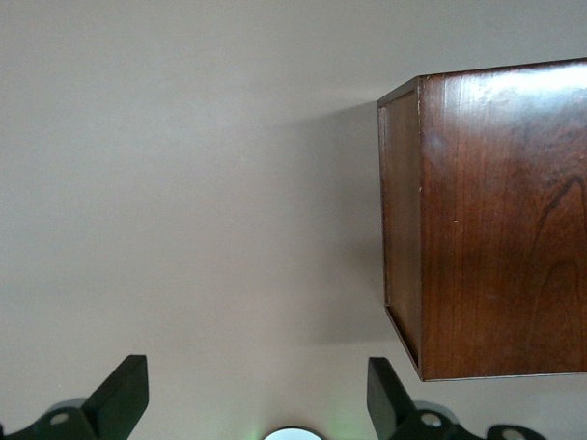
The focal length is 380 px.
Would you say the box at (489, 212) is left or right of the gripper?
Right, as far as I can tell.
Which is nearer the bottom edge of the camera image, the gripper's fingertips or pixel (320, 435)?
Pixel (320, 435) is nearer the bottom of the camera image than the gripper's fingertips.
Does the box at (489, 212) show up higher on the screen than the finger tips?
Yes.
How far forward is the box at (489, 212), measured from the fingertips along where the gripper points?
23.6 centimeters from the fingertips.
